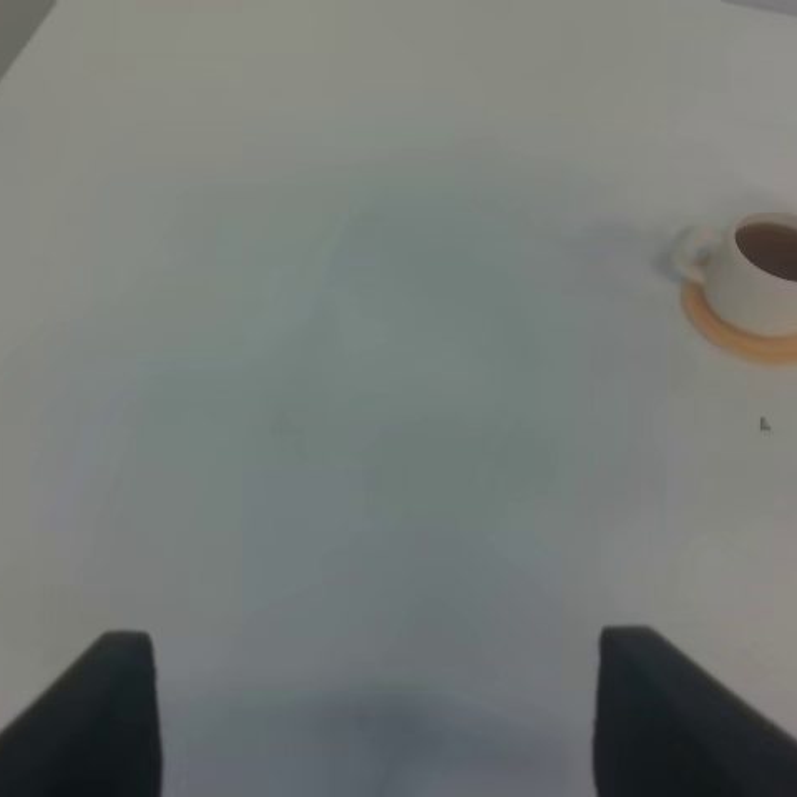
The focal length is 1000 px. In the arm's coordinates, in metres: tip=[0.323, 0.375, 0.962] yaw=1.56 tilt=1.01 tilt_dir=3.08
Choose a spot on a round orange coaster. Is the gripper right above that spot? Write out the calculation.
Round orange coaster: pixel (792, 349)
Spot straight below the gripper: below the image
Gap right in the image: about 0.224 m
Gap up in the image: about 0.246 m
Image right, in the arm's axes = (cos(yaw), sin(yaw)) = (cos(1.56), sin(1.56)) = (0.011, 1.000)
Image up, in the arm's axes = (-sin(yaw), cos(yaw)) = (-1.000, 0.011)
Move = gap right * image right + gap up * image up = 0.224 * (0.011, 1.000) + 0.246 * (-1.000, 0.011) = (-0.244, 0.227) m
Target = tip + move = (0.323, 0.375) + (-0.244, 0.227) = (0.079, 0.602) m
Distance to move = sqrt((-0.244)^2 + 0.227^2) = 0.333 m
Lined up (within 0.02 m)? 0.333 >= 0.02, so no
